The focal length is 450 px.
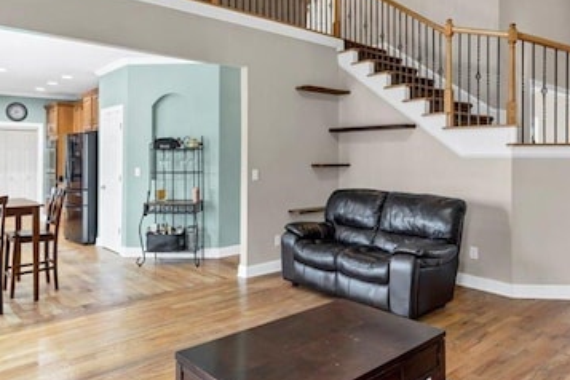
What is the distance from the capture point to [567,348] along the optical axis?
3474mm

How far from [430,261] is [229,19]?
3.18 meters

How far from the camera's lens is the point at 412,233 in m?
4.57

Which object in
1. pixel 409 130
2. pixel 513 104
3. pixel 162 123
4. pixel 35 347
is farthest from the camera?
pixel 162 123

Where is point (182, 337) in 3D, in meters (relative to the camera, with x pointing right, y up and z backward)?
(-0.79, -1.12, -3.64)

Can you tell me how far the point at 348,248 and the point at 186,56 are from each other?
8.20 feet

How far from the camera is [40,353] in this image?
3.32 meters

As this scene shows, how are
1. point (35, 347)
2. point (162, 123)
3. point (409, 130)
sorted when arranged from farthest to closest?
point (162, 123) > point (409, 130) > point (35, 347)

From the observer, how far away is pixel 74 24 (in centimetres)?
367

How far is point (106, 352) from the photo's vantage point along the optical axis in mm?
3365

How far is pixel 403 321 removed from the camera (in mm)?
2697

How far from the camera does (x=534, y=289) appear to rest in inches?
181

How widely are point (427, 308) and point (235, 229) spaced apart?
10.4 ft

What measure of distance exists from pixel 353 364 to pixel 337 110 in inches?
173

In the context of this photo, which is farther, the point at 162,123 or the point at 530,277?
the point at 162,123

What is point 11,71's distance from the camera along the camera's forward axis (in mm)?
6765

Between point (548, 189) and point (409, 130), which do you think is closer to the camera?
point (548, 189)

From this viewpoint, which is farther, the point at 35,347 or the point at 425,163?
the point at 425,163

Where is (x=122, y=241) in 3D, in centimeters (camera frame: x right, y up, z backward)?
(-227, -70, -643)

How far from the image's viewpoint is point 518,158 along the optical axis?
4499 mm

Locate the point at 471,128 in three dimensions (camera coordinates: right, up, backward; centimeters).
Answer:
(194, 65, -470)

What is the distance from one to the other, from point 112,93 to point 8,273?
2.94m

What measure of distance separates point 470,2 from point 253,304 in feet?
15.6
